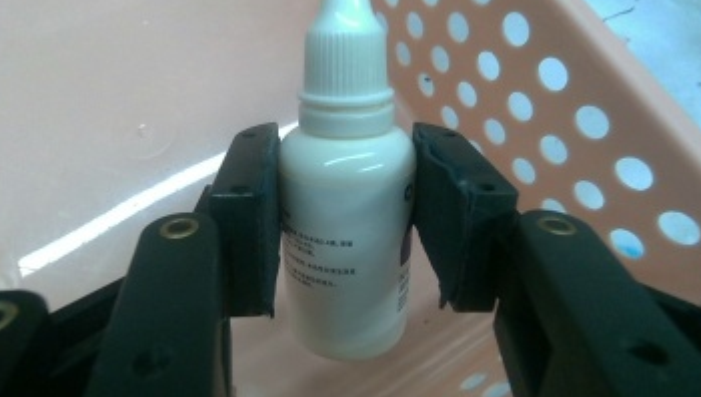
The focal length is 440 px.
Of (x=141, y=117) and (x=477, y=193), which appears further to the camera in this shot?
(x=141, y=117)

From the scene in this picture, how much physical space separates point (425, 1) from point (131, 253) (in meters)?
0.131

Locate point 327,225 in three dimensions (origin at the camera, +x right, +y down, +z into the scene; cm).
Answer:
(-0.5, 0.5, 8.5)

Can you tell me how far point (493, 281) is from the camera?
0.072 m

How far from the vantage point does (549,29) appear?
10.5 centimetres

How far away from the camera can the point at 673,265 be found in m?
0.107

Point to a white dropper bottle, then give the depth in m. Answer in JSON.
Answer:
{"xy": [345, 177], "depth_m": 0.080}

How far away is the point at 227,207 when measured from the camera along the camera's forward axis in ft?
0.228

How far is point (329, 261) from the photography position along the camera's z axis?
9.1 cm

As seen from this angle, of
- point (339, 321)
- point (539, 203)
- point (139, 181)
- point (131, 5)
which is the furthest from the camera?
point (131, 5)

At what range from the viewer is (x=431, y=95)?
159mm

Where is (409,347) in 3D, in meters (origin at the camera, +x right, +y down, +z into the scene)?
(0.020, 0.052, 0.153)

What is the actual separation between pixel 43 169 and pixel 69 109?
1.02 inches

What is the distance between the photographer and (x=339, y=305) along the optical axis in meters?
0.096

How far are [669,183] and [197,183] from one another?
14.2 cm

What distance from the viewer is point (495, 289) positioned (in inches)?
2.85

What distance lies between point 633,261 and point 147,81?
177 millimetres
